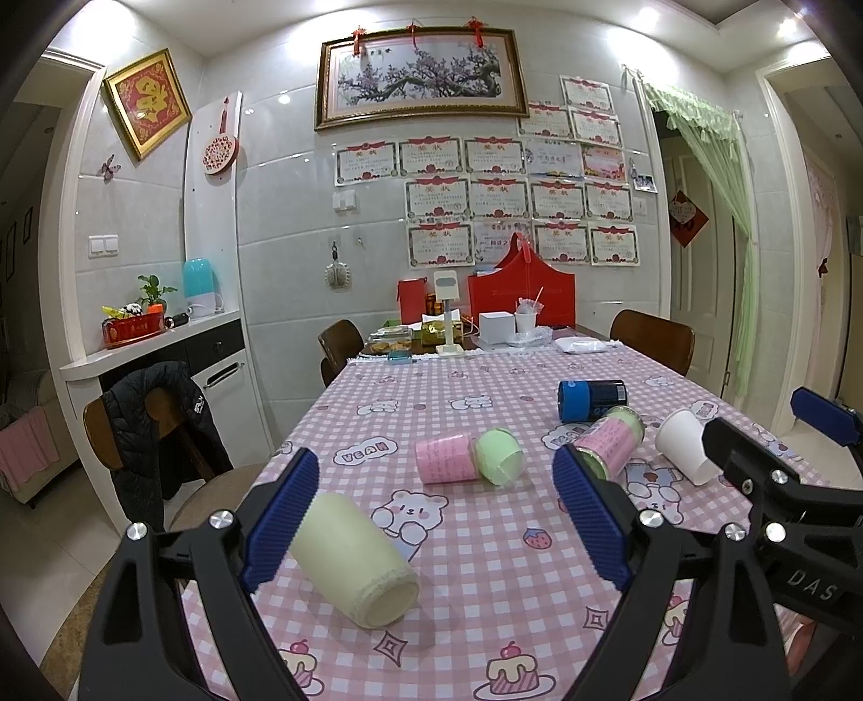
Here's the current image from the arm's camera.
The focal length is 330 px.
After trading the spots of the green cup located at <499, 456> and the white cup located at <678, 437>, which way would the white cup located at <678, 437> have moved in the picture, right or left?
Left
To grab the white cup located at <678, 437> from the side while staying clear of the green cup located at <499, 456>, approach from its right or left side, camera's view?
Right
